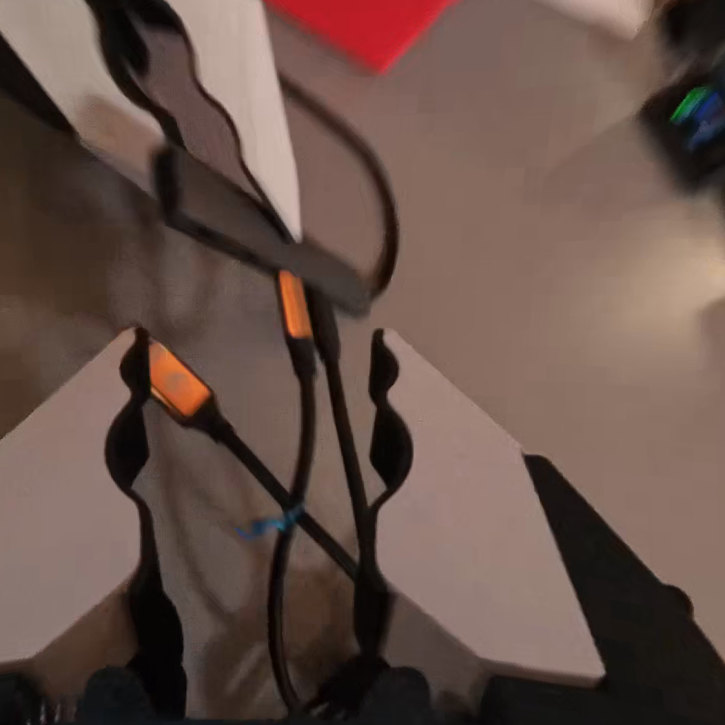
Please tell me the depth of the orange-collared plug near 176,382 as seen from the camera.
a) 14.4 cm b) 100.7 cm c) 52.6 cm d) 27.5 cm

a

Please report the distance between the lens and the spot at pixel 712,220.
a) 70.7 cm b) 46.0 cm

b

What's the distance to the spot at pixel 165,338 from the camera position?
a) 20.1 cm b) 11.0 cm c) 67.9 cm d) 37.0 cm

a

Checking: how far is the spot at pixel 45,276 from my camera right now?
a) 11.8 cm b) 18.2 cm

b

